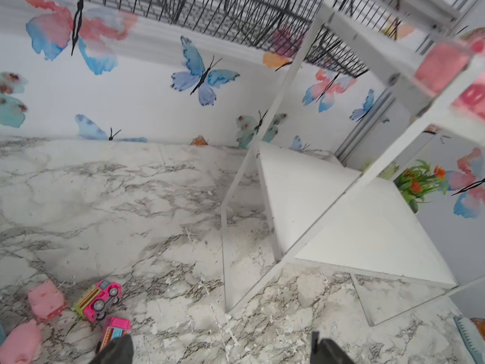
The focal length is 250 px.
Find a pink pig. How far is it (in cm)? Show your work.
Position in the image: (16, 352)
Edge pixels: (6, 337), (30, 361)
Apparent size = √((30 - 6)² + (361 - 337)²) = 34 px
True size ≈ 3.4 cm
Depth = focal length × true size / apparent size = 250 × 3.4 / 34 = 25.0 cm
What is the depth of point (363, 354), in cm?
42.3
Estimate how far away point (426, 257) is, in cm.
36.6
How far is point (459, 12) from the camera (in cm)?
54.9
